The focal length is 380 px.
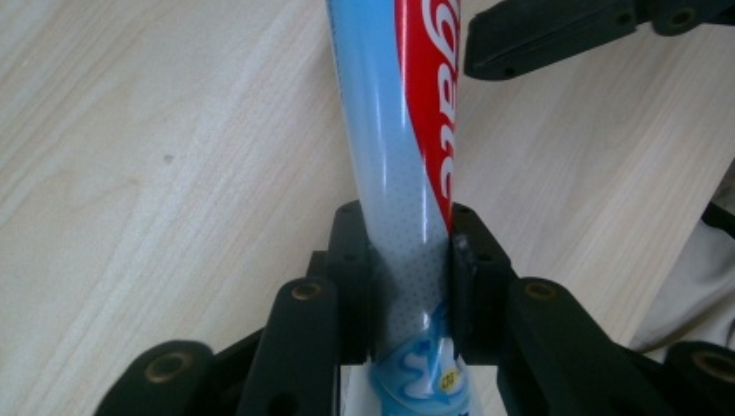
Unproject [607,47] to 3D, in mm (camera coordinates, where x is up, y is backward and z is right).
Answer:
(80, -186, 119)

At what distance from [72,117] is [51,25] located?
3.2 centimetres

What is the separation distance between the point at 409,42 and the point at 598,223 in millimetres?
162

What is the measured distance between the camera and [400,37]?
0.246ft

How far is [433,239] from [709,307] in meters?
0.277

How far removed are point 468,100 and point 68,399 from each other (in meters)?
0.200

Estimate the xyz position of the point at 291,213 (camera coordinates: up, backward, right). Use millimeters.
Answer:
(-2, -154, -31)

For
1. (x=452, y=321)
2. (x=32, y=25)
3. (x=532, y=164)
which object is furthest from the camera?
(x=532, y=164)

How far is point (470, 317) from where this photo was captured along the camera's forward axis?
0.076 m

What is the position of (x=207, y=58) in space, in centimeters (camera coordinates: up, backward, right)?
(5.7, -14.4, -6.1)

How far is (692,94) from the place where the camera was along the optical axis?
199 millimetres

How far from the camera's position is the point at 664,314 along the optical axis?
24.7cm

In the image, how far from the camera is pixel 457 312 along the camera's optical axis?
0.081 m

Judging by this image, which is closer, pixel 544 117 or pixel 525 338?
pixel 525 338

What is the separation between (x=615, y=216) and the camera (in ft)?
0.626

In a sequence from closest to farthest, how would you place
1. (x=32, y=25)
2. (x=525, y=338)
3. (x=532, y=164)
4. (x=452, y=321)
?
1. (x=525, y=338)
2. (x=452, y=321)
3. (x=32, y=25)
4. (x=532, y=164)

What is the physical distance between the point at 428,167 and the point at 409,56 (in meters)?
0.023

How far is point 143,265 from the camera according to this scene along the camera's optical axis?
143 mm

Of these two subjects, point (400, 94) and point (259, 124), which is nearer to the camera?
point (400, 94)

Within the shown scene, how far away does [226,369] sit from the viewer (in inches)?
2.48

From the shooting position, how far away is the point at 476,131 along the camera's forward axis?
0.171 m
